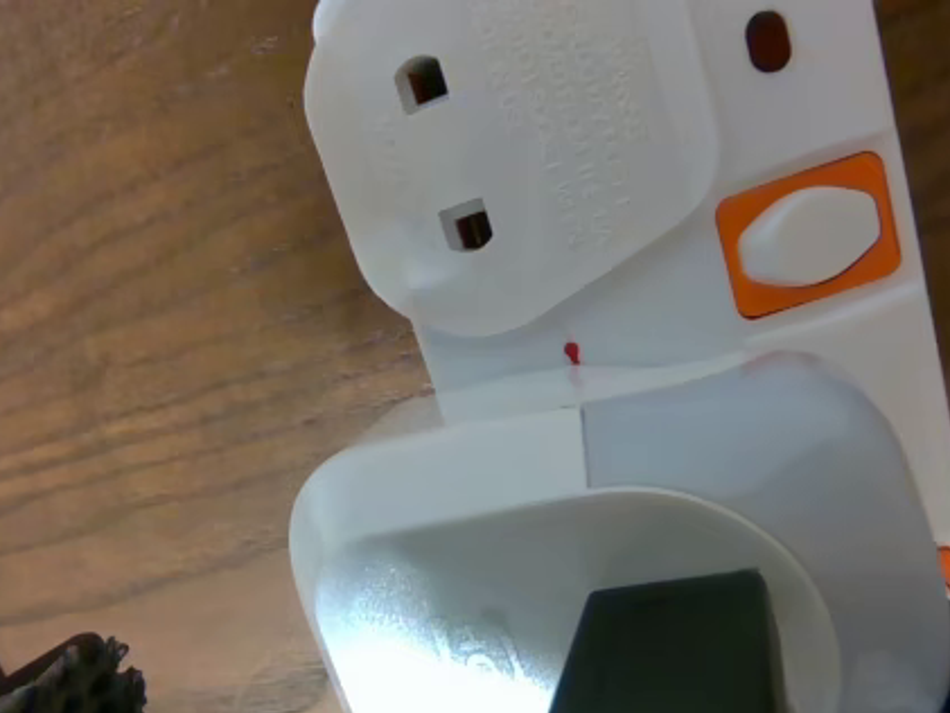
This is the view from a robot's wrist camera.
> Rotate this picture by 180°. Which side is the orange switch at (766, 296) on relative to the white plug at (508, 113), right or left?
left
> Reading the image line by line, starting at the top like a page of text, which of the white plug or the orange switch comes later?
the orange switch
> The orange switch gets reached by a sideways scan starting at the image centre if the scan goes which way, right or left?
right
